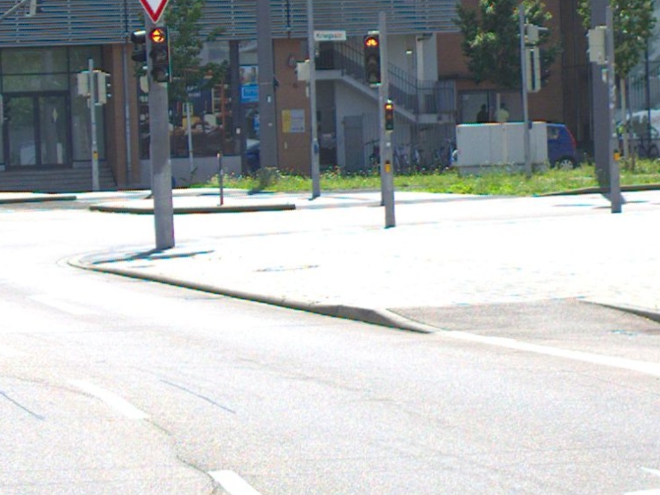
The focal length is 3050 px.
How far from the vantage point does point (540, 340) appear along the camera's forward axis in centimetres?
2414

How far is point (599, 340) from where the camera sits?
78.5 feet

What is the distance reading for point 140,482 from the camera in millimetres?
13963

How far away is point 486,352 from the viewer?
22.7 m

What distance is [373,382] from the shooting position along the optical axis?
19.9m

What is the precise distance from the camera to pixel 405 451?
602 inches

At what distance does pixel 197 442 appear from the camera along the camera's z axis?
15965 millimetres

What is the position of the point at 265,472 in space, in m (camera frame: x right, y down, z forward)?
(-0.30, 1.06, 14.43)

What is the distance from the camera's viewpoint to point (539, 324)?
84.3 feet

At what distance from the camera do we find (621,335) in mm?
24776

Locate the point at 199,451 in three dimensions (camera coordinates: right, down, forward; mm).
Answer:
(-658, 1028, 15444)
